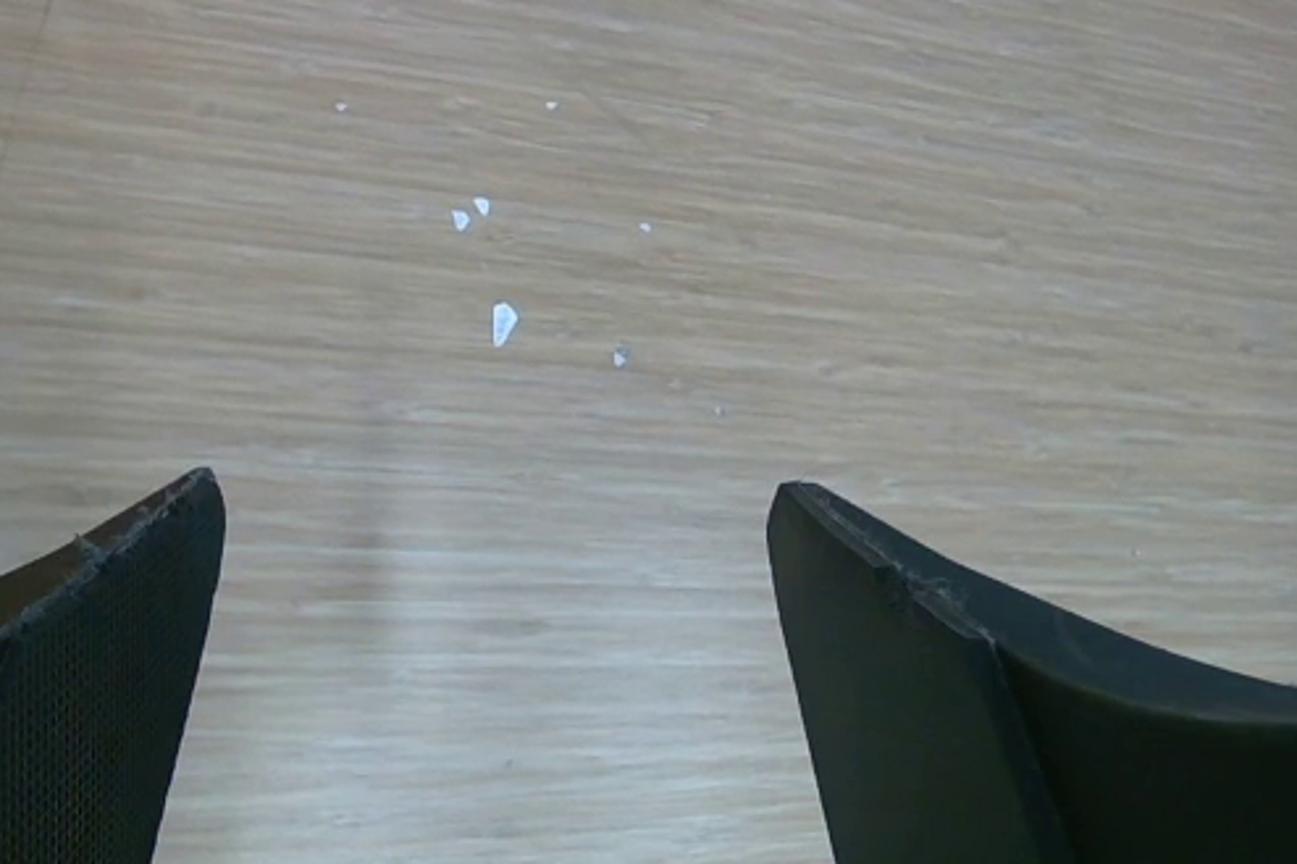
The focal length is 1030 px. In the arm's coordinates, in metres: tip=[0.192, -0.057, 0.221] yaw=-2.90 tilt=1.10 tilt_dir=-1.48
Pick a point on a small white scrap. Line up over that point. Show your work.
Small white scrap: pixel (505, 316)
Spot straight below the gripper: (340, 553)
Offset right in the picture ≈ 0.057 m
Offset up in the picture ≈ 0.087 m
Picture right, in the arm's axes = (cos(yaw), sin(yaw)) = (cos(-2.90), sin(-2.90)) = (-0.971, -0.239)
Picture up, in the arm's axes = (-sin(yaw), cos(yaw)) = (0.239, -0.971)
Move = offset right × picture right + offset up × picture up = 0.057 × (-0.971, -0.239) + 0.087 × (0.239, -0.971) = (-0.035, -0.098) m
Target = tip + move = (0.192, -0.057) + (-0.035, -0.098) = (0.157, -0.155) m
Distance to move = √((-0.035)² + (-0.098)²) = 0.104 m
Lined up before the move (within 0.02 m)? 0.104 ≥ 0.02, so no
